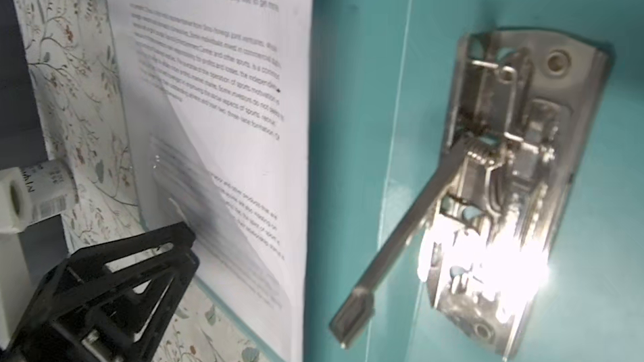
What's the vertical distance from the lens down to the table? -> 13.1 cm
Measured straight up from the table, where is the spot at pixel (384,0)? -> 0.0 cm
